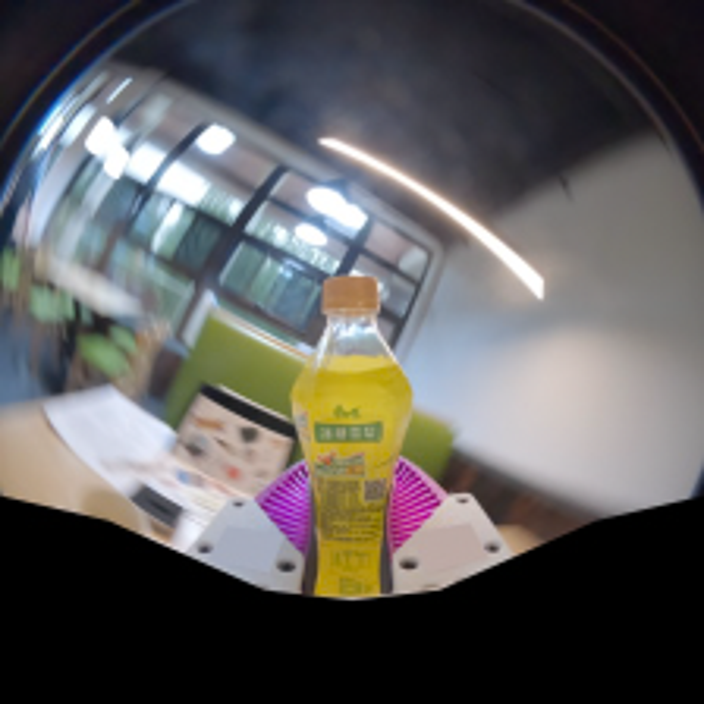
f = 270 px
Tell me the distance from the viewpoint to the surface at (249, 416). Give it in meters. around 0.54 m
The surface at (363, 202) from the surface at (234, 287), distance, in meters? around 1.81 m
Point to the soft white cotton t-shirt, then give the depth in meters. I don't see the soft white cotton t-shirt anywhere in the frame.
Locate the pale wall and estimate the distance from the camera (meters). (551, 347), 1.18 m
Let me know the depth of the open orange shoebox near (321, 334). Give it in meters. I don't see any open orange shoebox in this image.
